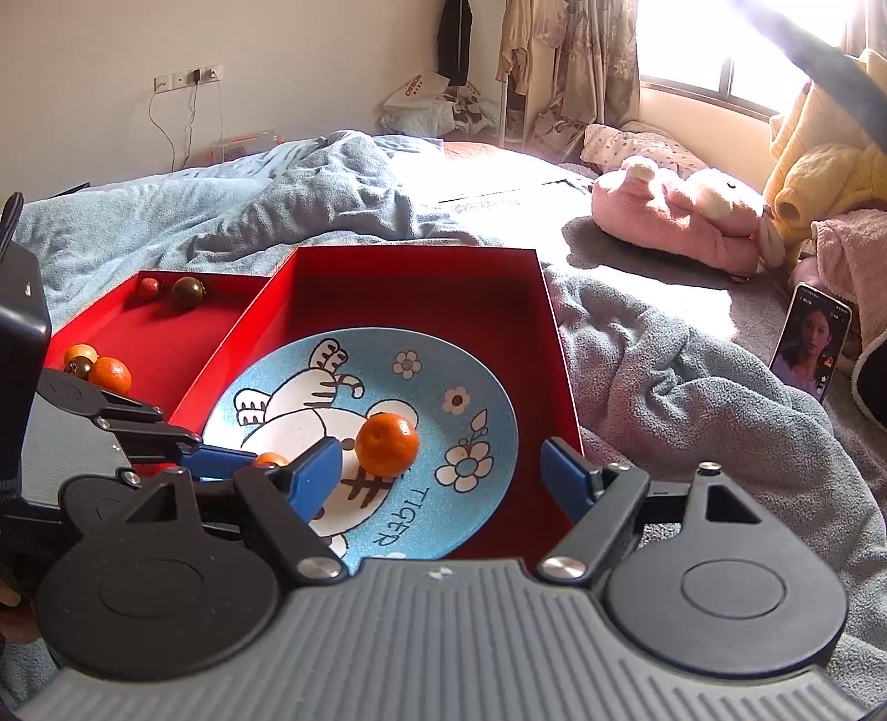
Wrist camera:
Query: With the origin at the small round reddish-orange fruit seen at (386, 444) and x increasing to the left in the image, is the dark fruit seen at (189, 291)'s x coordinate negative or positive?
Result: positive
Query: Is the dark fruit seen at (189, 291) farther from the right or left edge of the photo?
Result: right
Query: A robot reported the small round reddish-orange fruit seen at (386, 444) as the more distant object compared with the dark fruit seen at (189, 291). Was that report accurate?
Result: no
